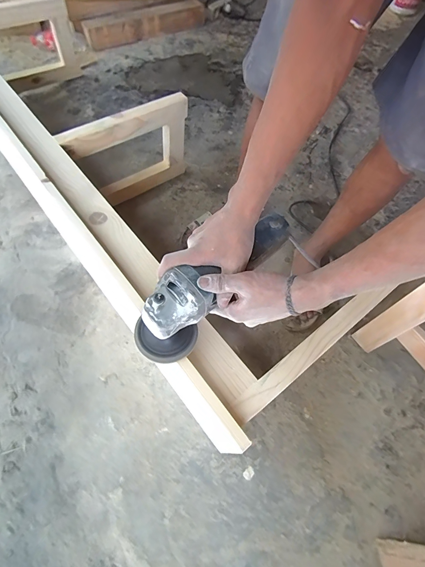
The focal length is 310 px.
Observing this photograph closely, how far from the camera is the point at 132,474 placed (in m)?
0.652

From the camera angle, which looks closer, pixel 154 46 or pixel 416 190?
pixel 416 190

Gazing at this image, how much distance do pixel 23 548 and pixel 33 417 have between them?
25.6 cm

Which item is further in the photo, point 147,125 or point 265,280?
point 147,125

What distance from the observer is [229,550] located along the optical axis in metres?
0.597

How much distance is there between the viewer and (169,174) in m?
1.002

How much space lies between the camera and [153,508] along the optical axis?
612 mm

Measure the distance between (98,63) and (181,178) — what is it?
835 mm

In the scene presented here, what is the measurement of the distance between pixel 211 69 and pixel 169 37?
1.119ft

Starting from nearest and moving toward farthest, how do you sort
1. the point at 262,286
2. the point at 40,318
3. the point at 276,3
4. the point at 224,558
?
the point at 262,286 → the point at 276,3 → the point at 224,558 → the point at 40,318

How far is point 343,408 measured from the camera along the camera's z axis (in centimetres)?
74.9

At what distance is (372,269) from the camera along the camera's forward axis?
12.51 inches

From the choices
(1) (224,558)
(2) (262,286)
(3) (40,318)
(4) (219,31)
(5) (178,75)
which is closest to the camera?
(2) (262,286)

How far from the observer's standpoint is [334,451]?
699 millimetres

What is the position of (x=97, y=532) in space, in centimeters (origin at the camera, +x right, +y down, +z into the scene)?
(-23.4, 50.9, 62.3)

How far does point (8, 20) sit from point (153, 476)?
148.5 centimetres

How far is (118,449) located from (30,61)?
64.14 inches

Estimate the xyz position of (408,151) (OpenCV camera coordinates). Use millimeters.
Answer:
(322, -216, 500)

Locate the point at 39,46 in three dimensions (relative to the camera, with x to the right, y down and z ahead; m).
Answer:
(-0.807, -1.108, 1.426)

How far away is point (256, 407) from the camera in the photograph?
455mm

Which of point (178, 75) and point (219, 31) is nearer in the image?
point (178, 75)

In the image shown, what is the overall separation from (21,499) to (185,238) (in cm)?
73.3

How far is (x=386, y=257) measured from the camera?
307 mm
